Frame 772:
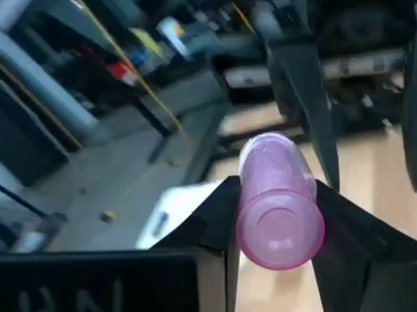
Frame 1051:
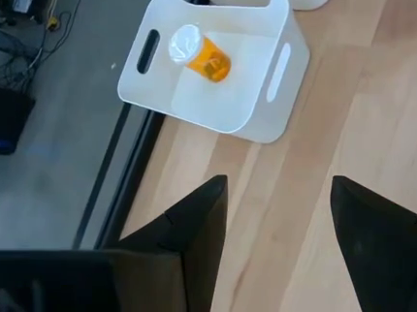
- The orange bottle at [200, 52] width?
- roughly 4 centimeters
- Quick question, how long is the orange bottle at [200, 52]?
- roughly 8 centimeters
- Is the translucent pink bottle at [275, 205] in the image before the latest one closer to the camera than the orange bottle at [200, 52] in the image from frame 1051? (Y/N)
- Y
